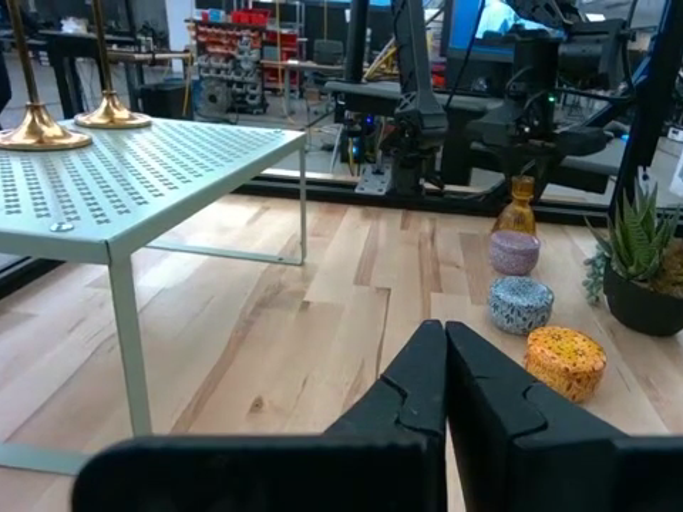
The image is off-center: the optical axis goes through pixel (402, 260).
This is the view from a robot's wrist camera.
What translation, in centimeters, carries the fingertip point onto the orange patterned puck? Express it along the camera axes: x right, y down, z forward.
(11.7, 5.7, 25.3)
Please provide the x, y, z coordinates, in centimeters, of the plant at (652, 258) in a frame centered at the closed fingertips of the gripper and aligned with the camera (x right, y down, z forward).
(22.9, -2.0, 33.0)
